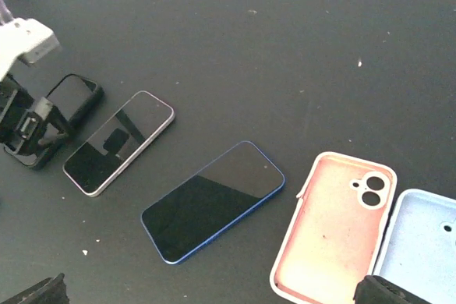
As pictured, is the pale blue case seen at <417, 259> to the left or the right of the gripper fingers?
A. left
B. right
B. right
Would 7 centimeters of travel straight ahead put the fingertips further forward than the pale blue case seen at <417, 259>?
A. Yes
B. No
B. No
